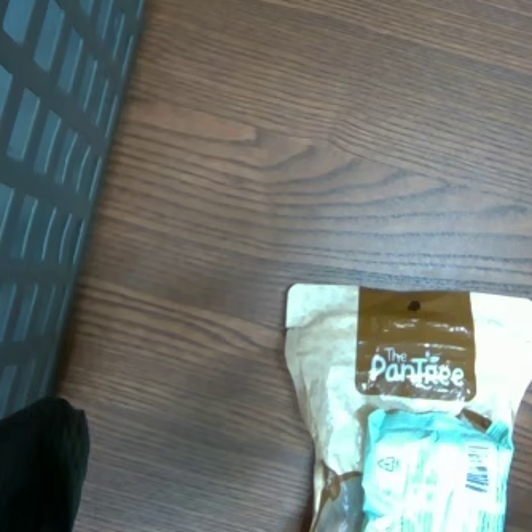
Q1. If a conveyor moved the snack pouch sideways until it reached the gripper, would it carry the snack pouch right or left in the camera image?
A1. left

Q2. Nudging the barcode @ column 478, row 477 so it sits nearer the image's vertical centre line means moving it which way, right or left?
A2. left

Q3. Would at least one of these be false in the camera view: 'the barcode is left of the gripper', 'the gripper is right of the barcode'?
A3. yes

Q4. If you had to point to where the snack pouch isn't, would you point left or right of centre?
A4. left

